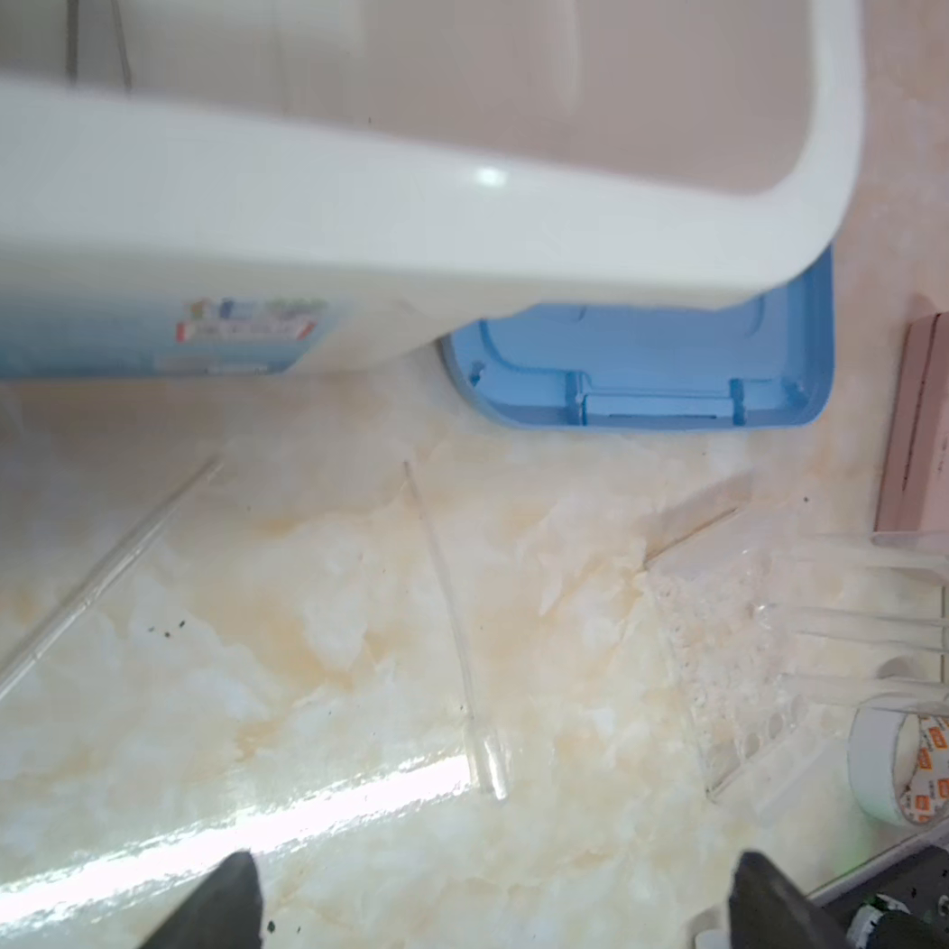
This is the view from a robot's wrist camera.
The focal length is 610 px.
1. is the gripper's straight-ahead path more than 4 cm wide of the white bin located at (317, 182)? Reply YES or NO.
YES
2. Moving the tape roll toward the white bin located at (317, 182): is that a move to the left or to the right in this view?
left
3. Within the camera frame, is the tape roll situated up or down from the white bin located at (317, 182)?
down
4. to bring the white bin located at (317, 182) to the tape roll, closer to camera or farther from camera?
farther
